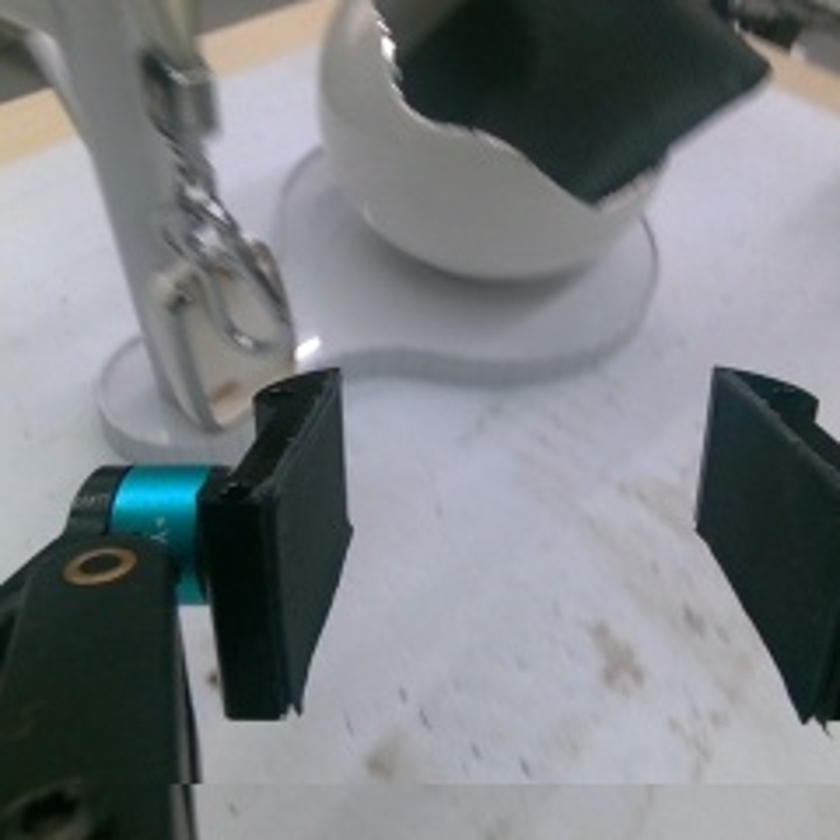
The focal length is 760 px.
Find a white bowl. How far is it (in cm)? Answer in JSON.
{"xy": [470, 176], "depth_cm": 24.6}
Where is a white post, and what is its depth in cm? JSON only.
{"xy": [145, 211], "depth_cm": 19.2}
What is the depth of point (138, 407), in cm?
24.5
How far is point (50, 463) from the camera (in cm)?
24.2
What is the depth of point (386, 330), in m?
0.283
